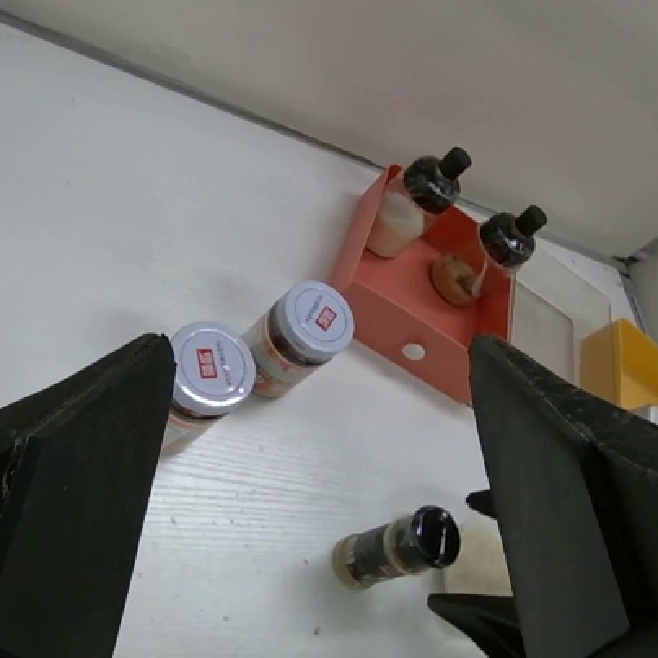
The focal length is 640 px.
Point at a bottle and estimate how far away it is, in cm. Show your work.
Location: (425, 189)
Edge pixels: (395, 177), (434, 219)
Span in the image = √((434 - 395)² + (219 - 177)²) = 57 px
Real span ≈ 5.8 cm
Distance from the camera = focal length × real span / span in the image = 640 × 5.8 / 57 = 65.1 cm
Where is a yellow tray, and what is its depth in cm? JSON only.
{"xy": [650, 380], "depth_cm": 84.4}
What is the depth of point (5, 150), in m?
0.507
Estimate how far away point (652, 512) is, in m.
0.063
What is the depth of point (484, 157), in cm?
80.7
